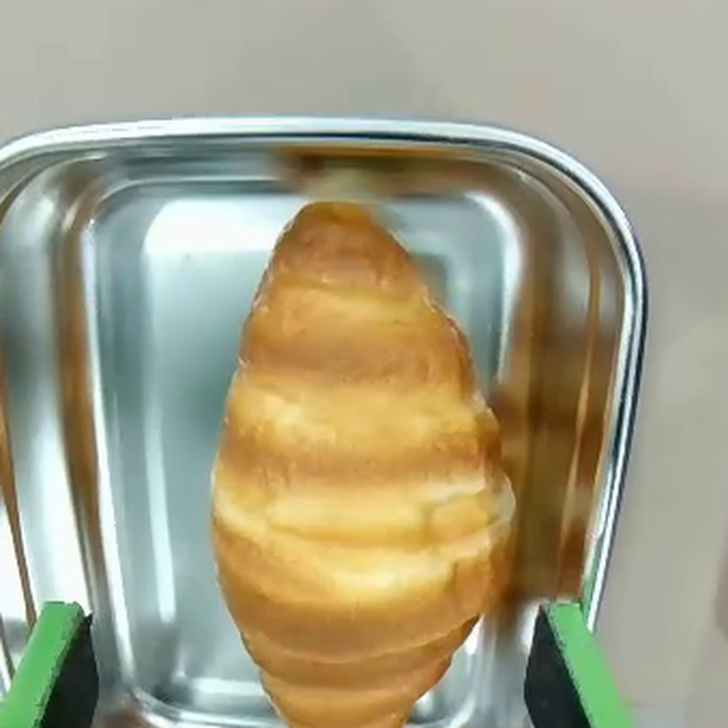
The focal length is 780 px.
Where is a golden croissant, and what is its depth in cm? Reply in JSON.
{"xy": [364, 503], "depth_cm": 14.9}
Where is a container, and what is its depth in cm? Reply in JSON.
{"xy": [102, 252], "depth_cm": 17.6}
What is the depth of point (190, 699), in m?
0.22
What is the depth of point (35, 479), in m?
0.17
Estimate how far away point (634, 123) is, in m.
0.16
